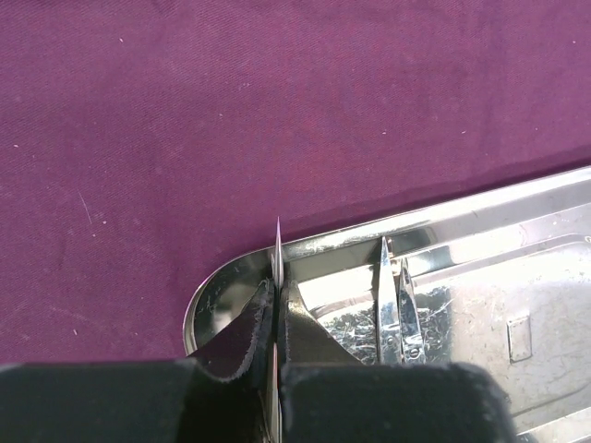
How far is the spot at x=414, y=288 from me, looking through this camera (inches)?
6.3 in

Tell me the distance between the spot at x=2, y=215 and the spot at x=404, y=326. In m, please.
0.165 m

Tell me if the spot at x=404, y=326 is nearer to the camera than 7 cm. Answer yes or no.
no

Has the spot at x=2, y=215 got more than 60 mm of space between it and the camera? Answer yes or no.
yes

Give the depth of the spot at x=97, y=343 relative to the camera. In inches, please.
5.6 in

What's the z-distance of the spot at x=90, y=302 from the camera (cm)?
13.9 cm

